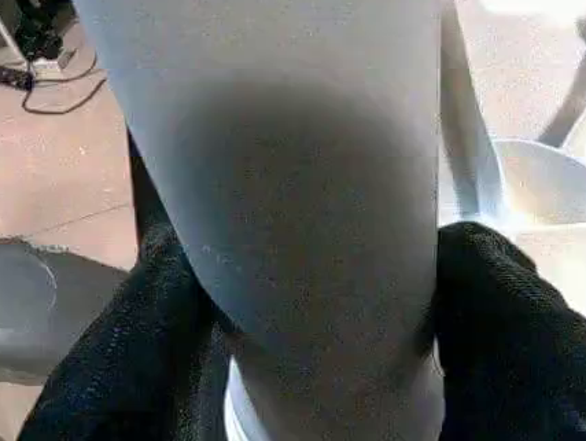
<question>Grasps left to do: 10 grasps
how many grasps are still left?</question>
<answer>10 grasps</answer>
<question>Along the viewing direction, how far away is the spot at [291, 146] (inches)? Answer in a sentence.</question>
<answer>From the lens, the spot at [291, 146] is about 2.4 in away.</answer>
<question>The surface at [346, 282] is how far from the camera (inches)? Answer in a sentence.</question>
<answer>Looking through the camera, the surface at [346, 282] is about 3.0 in away.</answer>
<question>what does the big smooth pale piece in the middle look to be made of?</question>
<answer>probably plastic</answer>
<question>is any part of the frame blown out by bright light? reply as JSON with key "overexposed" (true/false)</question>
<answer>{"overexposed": true}</answer>
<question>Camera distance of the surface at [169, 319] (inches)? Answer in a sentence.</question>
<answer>In this image, the depth of the surface at [169, 319] is roughly 3.1 in.</answer>
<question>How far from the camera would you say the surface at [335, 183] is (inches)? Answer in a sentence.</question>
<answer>The camera sees the surface at [335, 183] at a depth of 2.5 in.</answer>
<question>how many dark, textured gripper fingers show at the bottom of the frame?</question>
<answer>There are two.</answer>
